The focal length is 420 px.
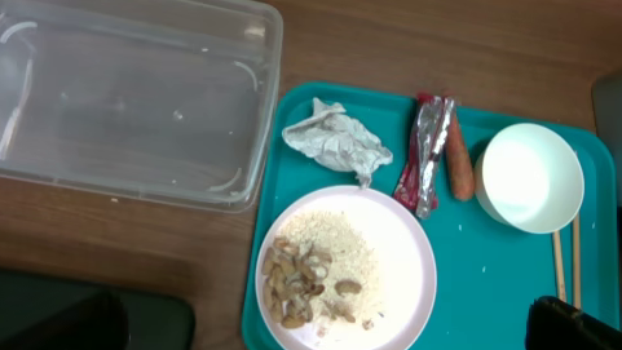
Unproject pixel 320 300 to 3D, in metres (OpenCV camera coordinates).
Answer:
(0.010, 0.127, 0.430)

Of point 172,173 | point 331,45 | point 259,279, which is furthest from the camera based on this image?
point 331,45

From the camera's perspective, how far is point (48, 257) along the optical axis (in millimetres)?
421

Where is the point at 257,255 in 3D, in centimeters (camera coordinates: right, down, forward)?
(-5.3, 8.1, 43.2)

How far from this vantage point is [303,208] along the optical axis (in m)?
0.437

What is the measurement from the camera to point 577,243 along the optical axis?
0.478 m

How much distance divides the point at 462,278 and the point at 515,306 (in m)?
0.069

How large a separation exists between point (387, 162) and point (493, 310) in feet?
0.663

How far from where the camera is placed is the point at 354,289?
1.425 ft

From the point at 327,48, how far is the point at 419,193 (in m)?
0.201

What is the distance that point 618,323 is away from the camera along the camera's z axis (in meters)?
0.455

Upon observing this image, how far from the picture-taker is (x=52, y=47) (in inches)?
17.89

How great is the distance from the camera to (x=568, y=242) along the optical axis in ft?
1.574

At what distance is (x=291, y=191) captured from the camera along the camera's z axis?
456 millimetres

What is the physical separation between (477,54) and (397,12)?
0.374 ft

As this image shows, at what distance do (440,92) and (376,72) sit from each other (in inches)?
3.18

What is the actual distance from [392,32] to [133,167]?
1.098 feet

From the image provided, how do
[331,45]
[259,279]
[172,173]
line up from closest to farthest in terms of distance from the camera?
[259,279]
[172,173]
[331,45]

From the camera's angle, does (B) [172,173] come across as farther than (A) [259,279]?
Yes

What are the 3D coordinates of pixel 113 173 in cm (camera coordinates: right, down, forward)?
(-20.4, -0.2, 44.1)

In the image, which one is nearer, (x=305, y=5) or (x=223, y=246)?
(x=223, y=246)

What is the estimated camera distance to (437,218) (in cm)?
46.7

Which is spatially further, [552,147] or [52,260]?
[552,147]
